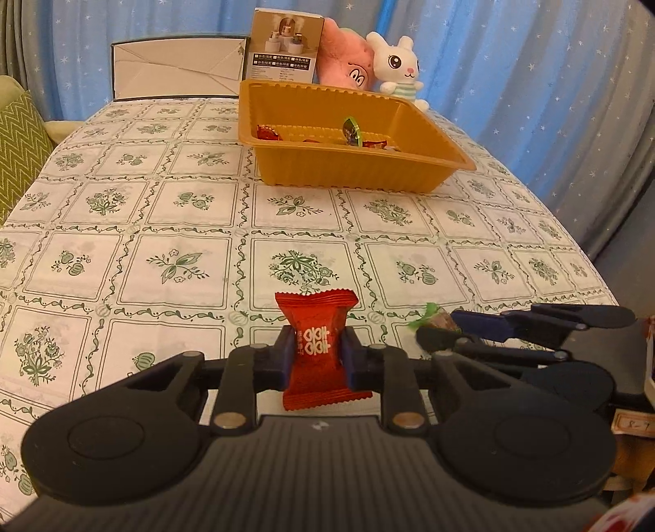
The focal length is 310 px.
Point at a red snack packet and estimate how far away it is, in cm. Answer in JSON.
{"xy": [317, 348], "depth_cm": 13.5}
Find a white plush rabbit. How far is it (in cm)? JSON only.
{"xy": [397, 66], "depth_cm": 50.3}
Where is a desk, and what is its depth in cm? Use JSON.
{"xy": [164, 213], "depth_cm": 25.5}
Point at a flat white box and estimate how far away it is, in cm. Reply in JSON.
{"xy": [176, 70], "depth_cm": 44.2}
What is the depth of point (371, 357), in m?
0.10
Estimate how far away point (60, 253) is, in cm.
19.6
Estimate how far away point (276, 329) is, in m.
0.20
